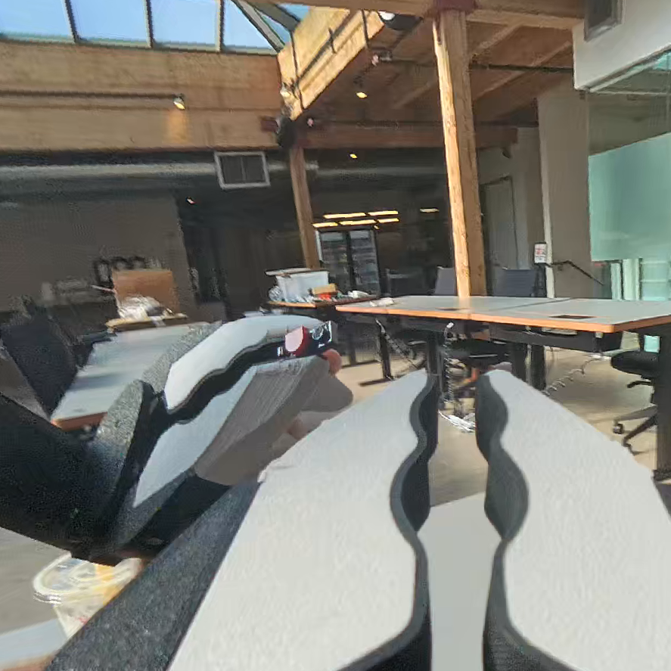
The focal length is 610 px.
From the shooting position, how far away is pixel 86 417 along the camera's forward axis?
68.97 inches

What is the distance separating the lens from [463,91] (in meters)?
4.932

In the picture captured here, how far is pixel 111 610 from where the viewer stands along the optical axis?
7.6 centimetres

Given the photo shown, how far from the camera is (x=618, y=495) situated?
83 mm

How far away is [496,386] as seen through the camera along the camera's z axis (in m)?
0.114

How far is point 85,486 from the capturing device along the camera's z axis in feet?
0.889

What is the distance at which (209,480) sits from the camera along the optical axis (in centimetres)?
21.0
